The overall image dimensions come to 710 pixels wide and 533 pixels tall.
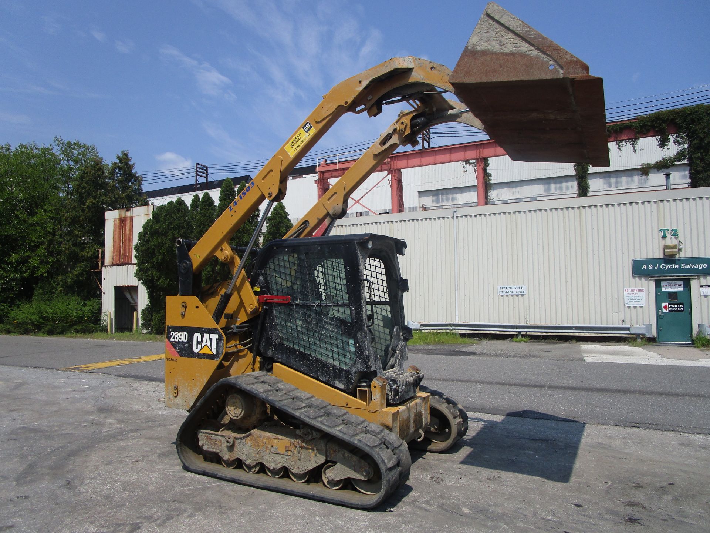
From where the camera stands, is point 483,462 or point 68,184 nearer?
point 483,462

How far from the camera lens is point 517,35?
11.8 feet

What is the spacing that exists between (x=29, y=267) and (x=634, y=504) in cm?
3283

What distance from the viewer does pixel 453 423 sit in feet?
19.2

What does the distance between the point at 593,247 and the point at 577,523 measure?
1520 centimetres

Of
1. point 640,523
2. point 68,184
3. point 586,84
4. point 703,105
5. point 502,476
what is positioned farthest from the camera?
point 68,184

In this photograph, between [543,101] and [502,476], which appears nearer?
[543,101]

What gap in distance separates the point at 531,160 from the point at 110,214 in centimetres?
2662

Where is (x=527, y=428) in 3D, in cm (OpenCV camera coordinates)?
(228, 214, 703)

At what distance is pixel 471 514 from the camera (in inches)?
168

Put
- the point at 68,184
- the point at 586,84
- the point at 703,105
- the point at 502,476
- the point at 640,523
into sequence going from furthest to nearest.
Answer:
the point at 68,184, the point at 703,105, the point at 502,476, the point at 640,523, the point at 586,84

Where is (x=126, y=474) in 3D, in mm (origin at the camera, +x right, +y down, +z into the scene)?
(-2273, 2070, 5289)

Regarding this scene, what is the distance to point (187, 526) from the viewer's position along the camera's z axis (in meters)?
4.04

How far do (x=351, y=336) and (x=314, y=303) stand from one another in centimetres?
53

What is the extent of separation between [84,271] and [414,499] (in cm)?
2903

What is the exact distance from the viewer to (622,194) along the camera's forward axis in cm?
1744

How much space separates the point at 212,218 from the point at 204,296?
1627 centimetres

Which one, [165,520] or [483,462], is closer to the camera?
[165,520]

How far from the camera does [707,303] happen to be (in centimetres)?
1628

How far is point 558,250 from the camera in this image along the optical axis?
1814 cm

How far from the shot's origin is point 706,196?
16344 mm

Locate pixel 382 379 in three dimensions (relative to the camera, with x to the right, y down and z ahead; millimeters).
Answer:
(246, 1024, 4801)

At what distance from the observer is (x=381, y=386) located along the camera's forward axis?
4.75 metres
